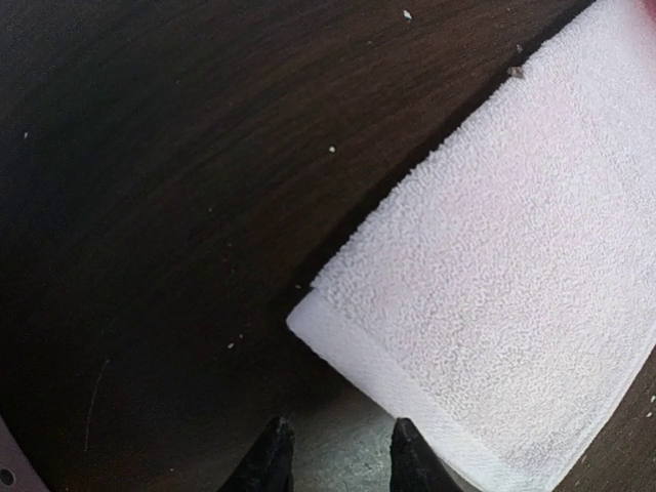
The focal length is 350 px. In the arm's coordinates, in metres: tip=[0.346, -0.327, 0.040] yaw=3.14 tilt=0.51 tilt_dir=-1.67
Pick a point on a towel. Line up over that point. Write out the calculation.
Towel: at (486, 304)
Spot straight below the gripper: (335, 402)
Error right in the picture ~ 0.060 m
Error up in the picture ~ 0.036 m
Picture right, in the arm's axes = (cos(yaw), sin(yaw)) = (cos(3.14), sin(3.14)) = (-1.000, 0.002)
Picture up, in the arm's axes = (-sin(yaw), cos(yaw)) = (-0.002, -1.000)
Move = error right * picture right + error up * picture up = 0.060 * (-1.000, 0.002) + 0.036 * (-0.002, -1.000) = (-0.060, -0.036) m
Goal = tip + move = (0.346, -0.327) + (-0.060, -0.036) = (0.286, -0.363) m
Length of the move = sqrt((-0.060)**2 + (-0.036)**2) = 0.070 m
Already lined up (within 0.02 m)? 0.070 >= 0.02, so no
